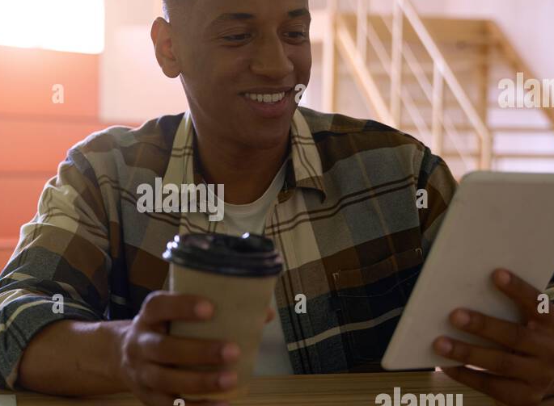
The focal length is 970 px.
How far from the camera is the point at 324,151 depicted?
1430 millimetres

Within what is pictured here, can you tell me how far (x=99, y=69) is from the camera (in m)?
7.44

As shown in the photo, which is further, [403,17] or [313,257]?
[403,17]

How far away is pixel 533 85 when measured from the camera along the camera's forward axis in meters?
6.33

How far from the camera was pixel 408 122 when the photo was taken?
270 inches

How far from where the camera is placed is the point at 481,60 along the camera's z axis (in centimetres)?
671

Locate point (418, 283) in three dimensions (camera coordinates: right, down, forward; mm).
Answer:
(118, 68, 825)

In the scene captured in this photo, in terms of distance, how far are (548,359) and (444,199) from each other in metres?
0.52

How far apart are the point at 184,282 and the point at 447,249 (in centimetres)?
22

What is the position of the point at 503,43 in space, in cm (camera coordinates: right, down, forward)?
(148, -105, 661)

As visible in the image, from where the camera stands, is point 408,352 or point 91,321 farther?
point 91,321

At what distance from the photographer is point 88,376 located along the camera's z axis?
0.96 metres

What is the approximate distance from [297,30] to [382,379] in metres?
0.51

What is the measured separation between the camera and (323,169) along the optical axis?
1.40 m

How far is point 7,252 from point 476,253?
4.86m

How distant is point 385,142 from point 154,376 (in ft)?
2.41

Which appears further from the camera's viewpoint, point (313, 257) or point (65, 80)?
point (65, 80)

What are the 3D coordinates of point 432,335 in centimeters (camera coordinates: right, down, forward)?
(14, 12, 87)

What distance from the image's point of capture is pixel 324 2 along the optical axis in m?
8.59

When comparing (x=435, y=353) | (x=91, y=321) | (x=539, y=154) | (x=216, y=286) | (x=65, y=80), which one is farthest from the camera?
(x=65, y=80)

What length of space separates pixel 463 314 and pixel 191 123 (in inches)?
26.7

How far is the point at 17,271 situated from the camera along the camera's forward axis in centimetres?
115

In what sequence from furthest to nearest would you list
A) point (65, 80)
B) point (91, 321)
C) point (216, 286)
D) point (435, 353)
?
point (65, 80) > point (91, 321) > point (435, 353) > point (216, 286)
